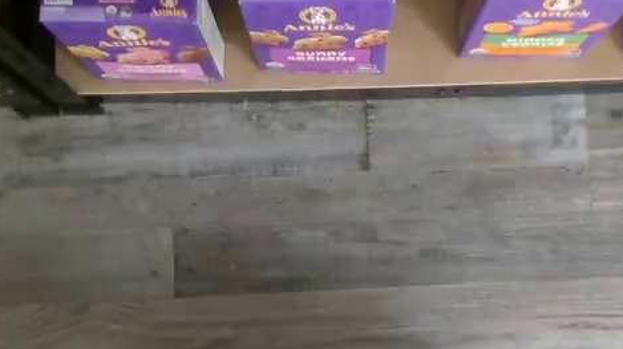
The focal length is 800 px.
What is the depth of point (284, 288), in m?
0.954
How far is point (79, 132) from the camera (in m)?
0.976
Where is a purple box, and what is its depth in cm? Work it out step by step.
Pixel: (316, 9)
Endpoints: (243, 12), (393, 12)
Span in the image = 393 − 243 = 150 px
True span ≈ 13.7 cm
Distance = focal length × true span ÷ span in the image = 800 × 13.7 ÷ 150 = 73.1 cm
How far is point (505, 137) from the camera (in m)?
0.970
